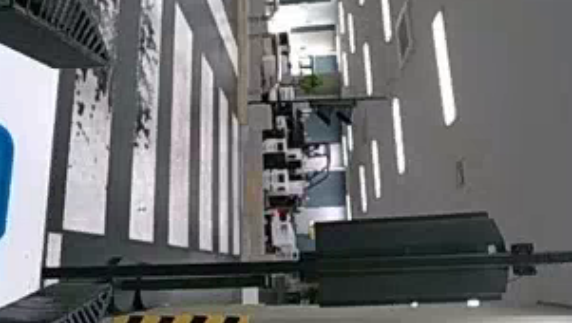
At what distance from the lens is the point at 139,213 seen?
9.037 feet

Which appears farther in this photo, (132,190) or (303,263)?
(132,190)

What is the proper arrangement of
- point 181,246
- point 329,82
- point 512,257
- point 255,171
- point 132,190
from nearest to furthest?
point 512,257, point 132,190, point 181,246, point 255,171, point 329,82

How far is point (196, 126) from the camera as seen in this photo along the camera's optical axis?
432.8 cm

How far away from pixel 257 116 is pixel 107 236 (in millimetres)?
5352

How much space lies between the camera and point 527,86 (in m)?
3.060

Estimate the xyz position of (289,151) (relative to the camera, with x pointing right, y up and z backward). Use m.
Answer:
(0.073, 0.256, -10.315)

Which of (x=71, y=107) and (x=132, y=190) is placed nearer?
(x=71, y=107)

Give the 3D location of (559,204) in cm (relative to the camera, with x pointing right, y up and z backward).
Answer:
(171.7, -27.1, -270.0)

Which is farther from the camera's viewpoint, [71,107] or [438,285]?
[71,107]

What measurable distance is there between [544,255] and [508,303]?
2.147m

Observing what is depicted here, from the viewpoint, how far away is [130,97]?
2710 mm

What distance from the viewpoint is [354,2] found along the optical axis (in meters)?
9.013

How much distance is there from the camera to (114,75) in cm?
249.2

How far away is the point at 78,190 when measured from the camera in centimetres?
201.4

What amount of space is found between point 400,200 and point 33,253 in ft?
23.486

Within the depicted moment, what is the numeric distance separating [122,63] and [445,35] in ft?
11.744

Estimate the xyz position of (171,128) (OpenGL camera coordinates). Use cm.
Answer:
(-99.0, 28.8, -351.9)

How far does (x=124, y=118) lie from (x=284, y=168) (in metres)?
7.495

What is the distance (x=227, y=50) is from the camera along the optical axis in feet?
20.880

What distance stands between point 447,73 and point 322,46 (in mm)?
5581

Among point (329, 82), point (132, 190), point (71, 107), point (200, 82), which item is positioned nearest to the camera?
point (71, 107)

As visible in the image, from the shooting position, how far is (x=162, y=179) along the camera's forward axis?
10.632 ft
